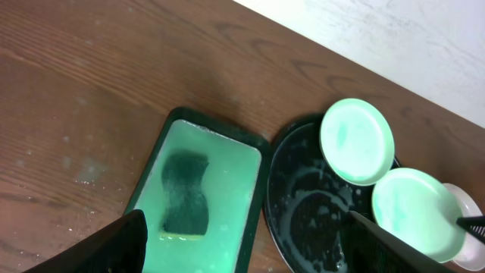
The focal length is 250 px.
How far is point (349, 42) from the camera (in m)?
0.609
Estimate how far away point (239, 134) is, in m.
0.448
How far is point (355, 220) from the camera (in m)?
0.086
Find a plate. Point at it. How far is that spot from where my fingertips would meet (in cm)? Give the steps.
Where the fingertips would meet: at (241, 223), depth: about 9.5 cm
Plate: at (417, 211), depth: about 52.4 cm
Ahead = object depth - fingertip depth = 52.4 - 9.5 = 42.9 cm
Right of the fingertips: about 37.3 cm
Down from the fingertips: about 12.6 cm
Total distance = sqrt(ahead^2 + right^2 + down^2) = sqrt(42.9^2 + 37.3^2 + 12.6^2) = 58.2 cm
